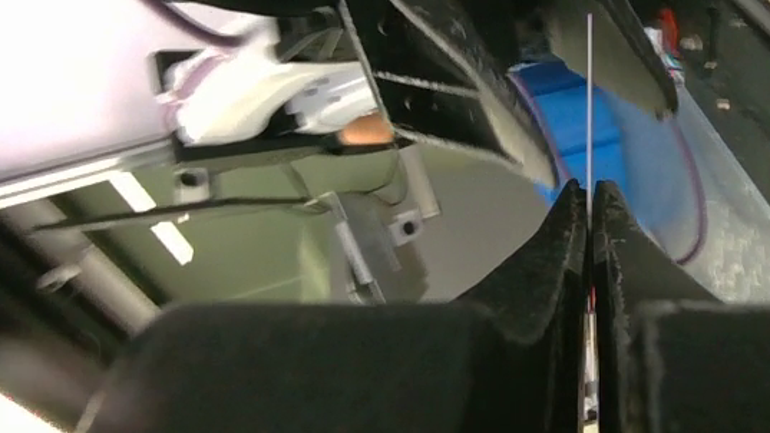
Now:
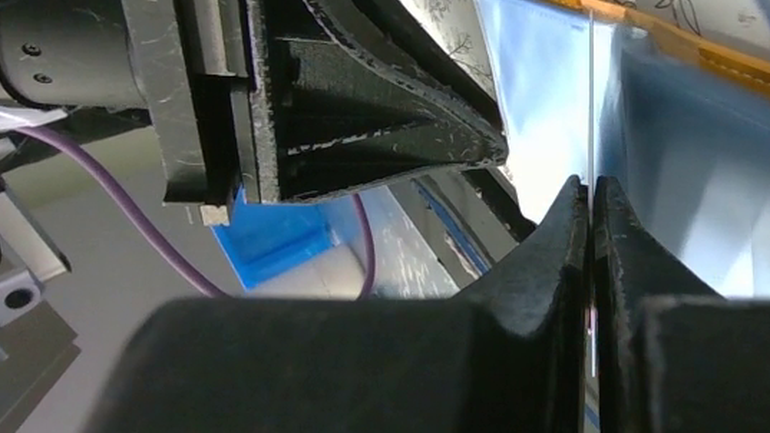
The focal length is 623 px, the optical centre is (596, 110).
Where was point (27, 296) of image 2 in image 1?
[414, 227]
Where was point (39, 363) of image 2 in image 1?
[412, 279]
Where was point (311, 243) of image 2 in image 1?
hidden
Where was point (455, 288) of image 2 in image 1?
out of view
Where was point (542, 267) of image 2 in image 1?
on the gripper
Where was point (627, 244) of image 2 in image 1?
on the gripper
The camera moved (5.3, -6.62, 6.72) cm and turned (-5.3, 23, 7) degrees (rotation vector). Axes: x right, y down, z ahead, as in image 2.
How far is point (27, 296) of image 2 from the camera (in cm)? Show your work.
Same point in image 1: (414, 227)
Lens distortion: too large to triangulate
Depth ~ 74.7 cm
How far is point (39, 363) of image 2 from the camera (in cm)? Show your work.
Same point in image 1: (412, 279)
Lens distortion: too large to triangulate
Depth ~ 74.2 cm
